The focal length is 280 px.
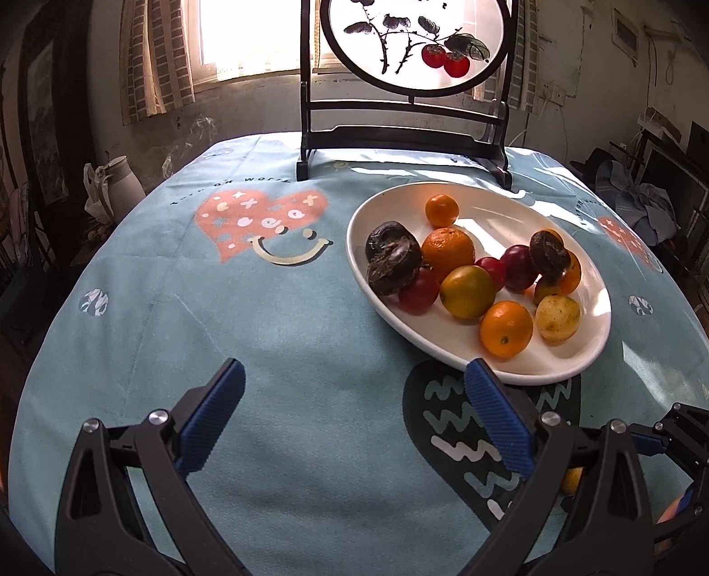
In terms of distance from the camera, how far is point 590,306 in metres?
0.187

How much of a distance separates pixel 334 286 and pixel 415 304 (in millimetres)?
70

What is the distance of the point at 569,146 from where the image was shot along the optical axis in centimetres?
90.0

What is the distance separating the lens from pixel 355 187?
0.341m

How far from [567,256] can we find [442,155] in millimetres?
382

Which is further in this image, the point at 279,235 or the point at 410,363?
the point at 279,235

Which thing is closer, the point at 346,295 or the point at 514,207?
the point at 346,295

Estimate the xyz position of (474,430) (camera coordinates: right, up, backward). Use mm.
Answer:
(75, -89, -145)

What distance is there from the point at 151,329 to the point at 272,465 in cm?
14.3

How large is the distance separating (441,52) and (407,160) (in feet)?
0.677

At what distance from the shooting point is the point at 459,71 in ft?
1.039

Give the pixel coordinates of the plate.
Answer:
[534, 374]

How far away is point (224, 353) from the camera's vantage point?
174mm

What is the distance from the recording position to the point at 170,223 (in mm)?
266

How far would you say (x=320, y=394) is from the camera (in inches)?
6.34

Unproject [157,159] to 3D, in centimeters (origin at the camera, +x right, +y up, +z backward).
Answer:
(-88.3, 57.1, -91.0)

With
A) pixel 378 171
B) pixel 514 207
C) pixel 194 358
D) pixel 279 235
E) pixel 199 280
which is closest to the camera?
pixel 194 358

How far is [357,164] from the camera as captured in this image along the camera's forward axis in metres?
0.413
